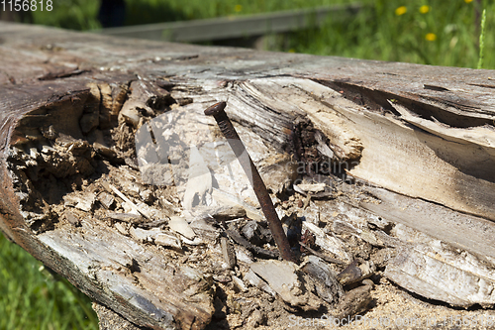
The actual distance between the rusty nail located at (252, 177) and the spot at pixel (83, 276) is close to 4.9 in.
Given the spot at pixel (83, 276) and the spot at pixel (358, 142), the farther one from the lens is the spot at pixel (358, 142).
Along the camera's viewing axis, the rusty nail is 12.2 in out.
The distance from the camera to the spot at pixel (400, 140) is 13.1 in.
